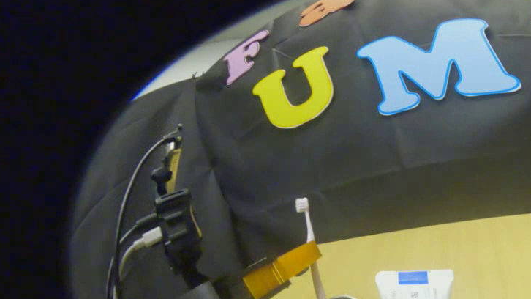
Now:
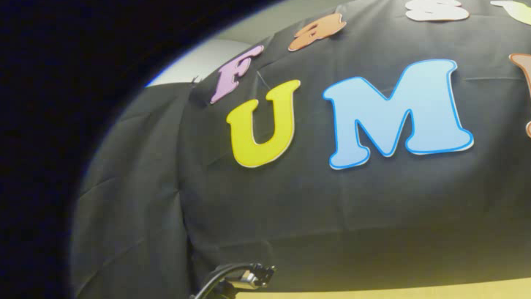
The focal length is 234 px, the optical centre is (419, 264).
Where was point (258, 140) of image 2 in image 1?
[294, 102]
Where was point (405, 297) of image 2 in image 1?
[471, 231]
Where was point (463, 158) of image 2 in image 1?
[513, 99]
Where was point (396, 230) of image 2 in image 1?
[456, 167]
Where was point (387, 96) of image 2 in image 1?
[426, 49]
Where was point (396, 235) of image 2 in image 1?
[456, 172]
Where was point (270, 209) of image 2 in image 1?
[320, 162]
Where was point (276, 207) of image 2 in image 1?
[326, 159]
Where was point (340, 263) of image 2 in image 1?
[401, 205]
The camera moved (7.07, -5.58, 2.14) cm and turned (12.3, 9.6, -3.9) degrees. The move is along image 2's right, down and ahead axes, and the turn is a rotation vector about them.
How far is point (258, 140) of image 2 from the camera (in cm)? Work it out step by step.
Match in image 1: (294, 102)
Lens distortion: too large to triangulate
Estimated depth ≈ 51.9 cm
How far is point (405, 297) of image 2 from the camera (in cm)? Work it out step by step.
Match in image 1: (471, 231)
Lens distortion: too large to triangulate
Estimated depth ≈ 58.9 cm
